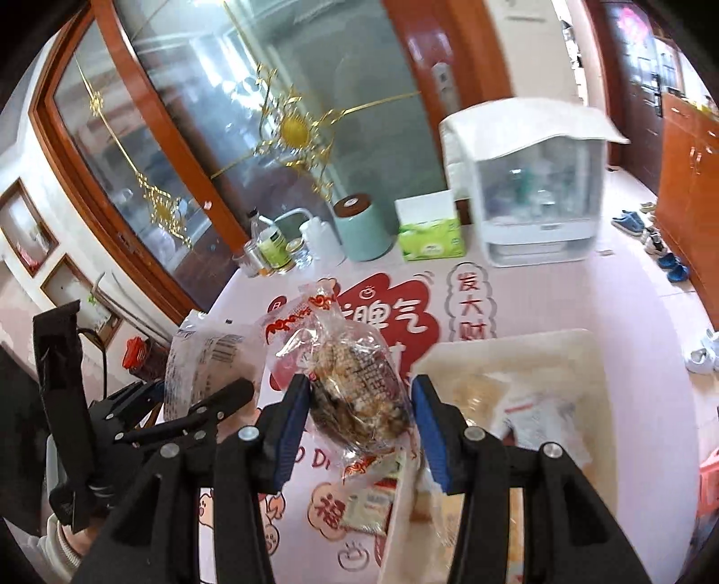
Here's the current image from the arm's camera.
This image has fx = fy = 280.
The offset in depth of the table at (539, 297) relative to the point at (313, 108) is -70 millimetres.
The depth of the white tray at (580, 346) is 269 millimetres.
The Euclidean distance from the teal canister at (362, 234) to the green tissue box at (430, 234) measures 149 millimetres.
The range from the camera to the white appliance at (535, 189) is 349 millimetres.
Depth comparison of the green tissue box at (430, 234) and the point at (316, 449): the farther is the green tissue box at (430, 234).
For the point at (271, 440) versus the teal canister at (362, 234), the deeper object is the teal canister at (362, 234).
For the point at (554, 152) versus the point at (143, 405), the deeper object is the point at (554, 152).
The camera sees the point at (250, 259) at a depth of 737 millimetres.
